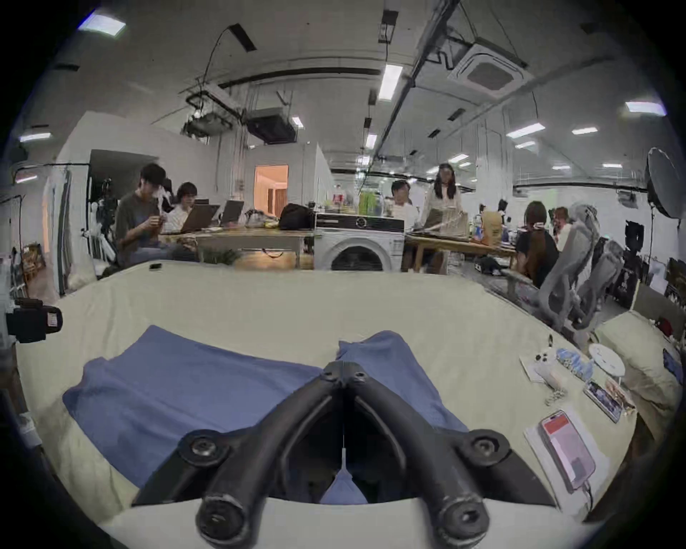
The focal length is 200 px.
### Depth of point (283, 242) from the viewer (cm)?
That's 127.2 cm.

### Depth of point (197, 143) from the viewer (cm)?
That's 394.9 cm.

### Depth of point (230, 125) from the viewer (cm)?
That's 426.7 cm.

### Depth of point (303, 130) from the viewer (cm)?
That's 610.3 cm.

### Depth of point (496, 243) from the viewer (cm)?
That's 120.9 cm.

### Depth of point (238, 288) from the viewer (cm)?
That's 68.1 cm.

